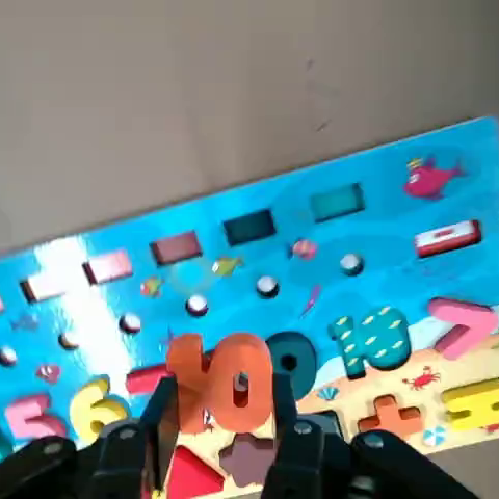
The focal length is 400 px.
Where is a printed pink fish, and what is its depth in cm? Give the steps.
Location: (427, 179)
Edge pixels: (431, 199), (435, 167)
Size in the image = √((435 - 431)² + (199 - 167)²) = 32 px
Actual size ≈ 1.5 cm
Depth = focal length · actual size / size in the image = 400 · 1.5 / 32 = 18.8 cm
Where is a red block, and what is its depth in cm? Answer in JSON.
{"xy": [193, 478], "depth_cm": 23.7}
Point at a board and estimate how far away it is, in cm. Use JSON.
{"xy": [356, 274], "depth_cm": 20.8}
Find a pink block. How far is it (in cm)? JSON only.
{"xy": [475, 321], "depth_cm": 20.5}
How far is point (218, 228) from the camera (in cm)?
20.2
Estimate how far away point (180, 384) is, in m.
0.15
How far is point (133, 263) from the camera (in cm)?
20.9
